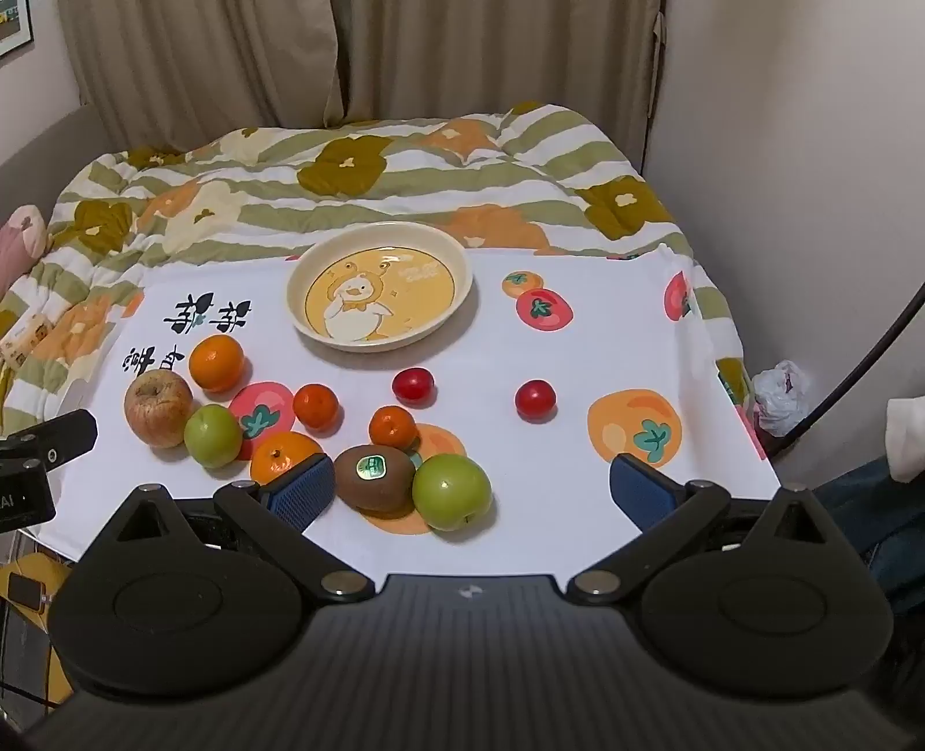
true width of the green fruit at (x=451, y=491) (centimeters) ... 5.2
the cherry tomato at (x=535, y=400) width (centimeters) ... 3.3
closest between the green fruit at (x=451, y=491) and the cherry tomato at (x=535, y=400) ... green fruit
